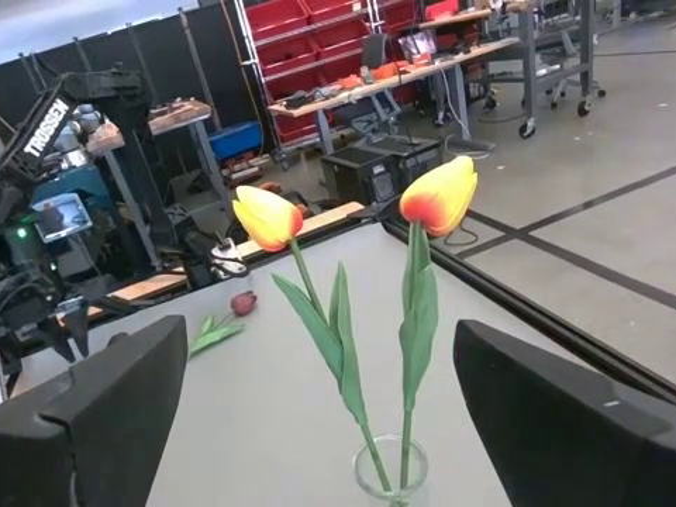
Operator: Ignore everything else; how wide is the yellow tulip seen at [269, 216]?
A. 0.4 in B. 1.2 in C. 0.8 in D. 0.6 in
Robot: B
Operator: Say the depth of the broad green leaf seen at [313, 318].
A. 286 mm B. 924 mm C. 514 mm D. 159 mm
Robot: A
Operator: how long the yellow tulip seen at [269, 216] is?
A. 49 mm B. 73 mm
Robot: A
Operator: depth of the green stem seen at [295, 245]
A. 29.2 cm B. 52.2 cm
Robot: A
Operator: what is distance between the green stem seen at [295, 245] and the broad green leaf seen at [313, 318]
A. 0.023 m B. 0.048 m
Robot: B
